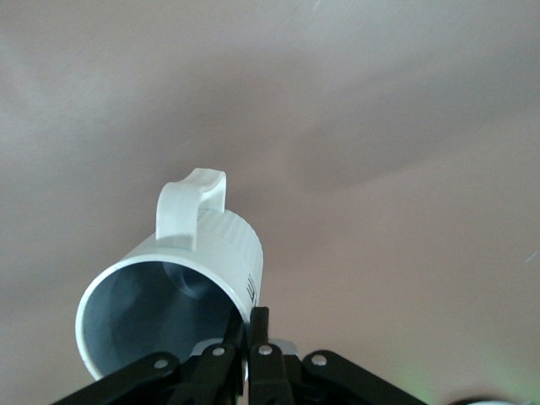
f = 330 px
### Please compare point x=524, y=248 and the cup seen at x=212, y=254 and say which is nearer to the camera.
the cup seen at x=212, y=254

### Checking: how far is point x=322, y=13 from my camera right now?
299 millimeters

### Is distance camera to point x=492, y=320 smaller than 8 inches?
no

